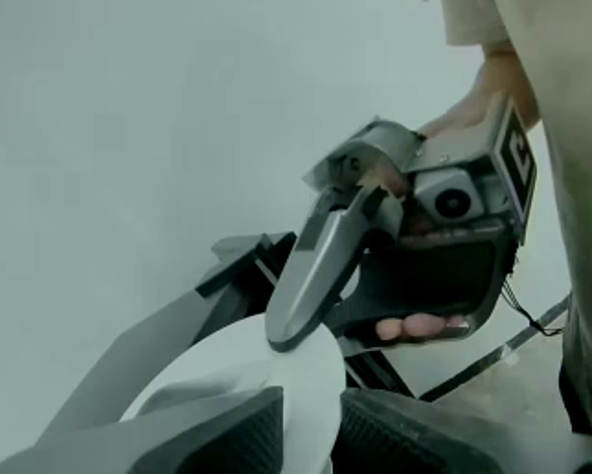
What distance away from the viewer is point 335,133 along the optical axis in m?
0.64

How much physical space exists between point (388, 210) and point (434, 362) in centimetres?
107.3

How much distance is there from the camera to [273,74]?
1.962 ft

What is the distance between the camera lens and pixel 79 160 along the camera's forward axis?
0.60 m

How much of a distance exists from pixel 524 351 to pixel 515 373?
120 millimetres

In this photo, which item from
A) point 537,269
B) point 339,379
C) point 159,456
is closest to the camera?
point 159,456

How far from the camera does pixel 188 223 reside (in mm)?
669

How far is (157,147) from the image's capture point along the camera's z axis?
0.62 meters

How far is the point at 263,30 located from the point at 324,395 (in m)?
0.72

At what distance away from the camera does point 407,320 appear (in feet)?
0.50

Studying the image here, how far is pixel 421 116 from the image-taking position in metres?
0.64

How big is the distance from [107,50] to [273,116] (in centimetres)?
44.5

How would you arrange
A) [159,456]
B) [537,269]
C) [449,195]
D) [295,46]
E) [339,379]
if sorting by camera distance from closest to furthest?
[159,456] → [339,379] → [449,195] → [295,46] → [537,269]

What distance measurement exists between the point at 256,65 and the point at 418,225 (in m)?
0.59

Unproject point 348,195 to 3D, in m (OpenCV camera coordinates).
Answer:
(0.034, -0.028, 0.181)

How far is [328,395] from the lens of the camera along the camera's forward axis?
0.10 m

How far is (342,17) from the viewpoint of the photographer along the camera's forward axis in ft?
1.86

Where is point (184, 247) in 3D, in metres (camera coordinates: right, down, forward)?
(-0.284, 0.024, 0.685)

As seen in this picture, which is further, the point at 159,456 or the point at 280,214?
the point at 280,214

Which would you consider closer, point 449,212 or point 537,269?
point 449,212

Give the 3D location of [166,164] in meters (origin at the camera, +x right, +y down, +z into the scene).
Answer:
(-0.310, -0.177, 0.630)

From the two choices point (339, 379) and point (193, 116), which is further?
point (193, 116)

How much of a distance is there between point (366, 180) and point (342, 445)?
152 mm
